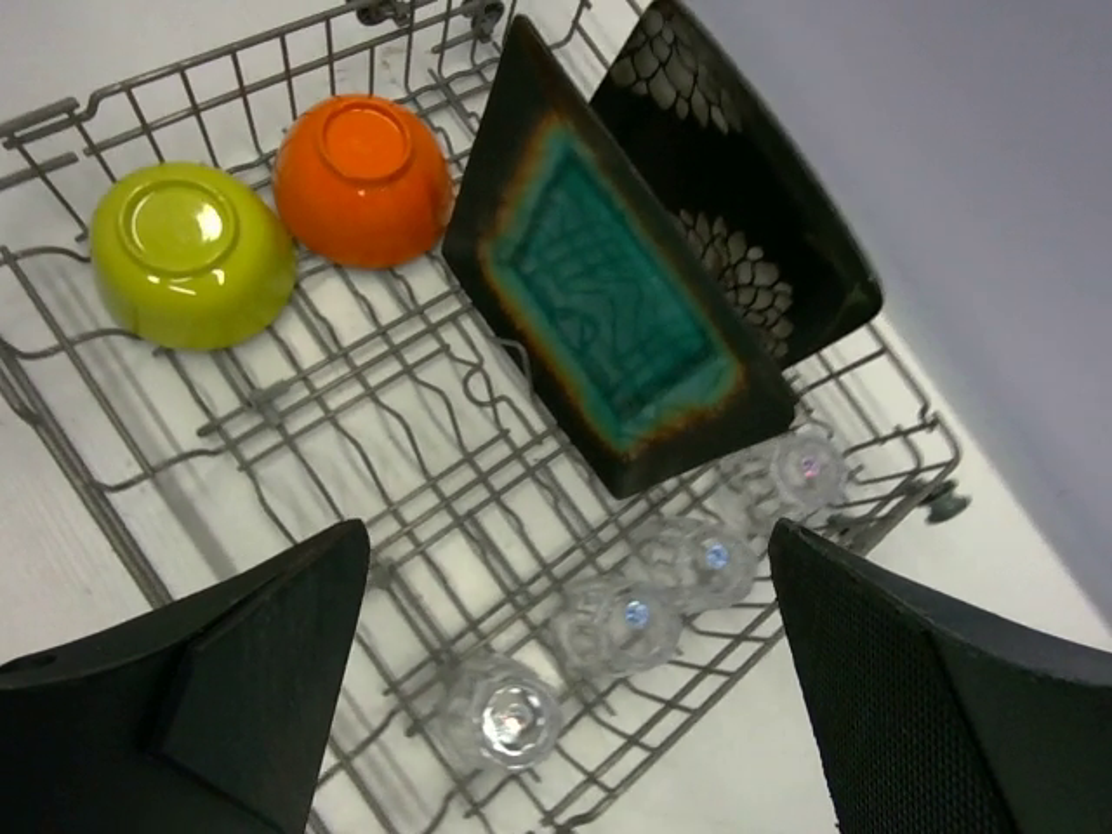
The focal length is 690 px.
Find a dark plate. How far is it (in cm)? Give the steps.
Location: (565, 252)
Edges: (479, 130), (712, 457)
Apparent span = sqrt((712 - 479)**2 + (457 - 130)**2) = 402 px
Actual span ~ 20.4 cm
Distance from the camera = focal length * actual span / apparent span = 690 * 20.4 / 402 = 35.0 cm
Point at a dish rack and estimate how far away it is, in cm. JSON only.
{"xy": [379, 409], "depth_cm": 43.5}
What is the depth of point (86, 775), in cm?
6.3
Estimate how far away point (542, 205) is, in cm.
34.8
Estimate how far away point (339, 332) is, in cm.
43.8
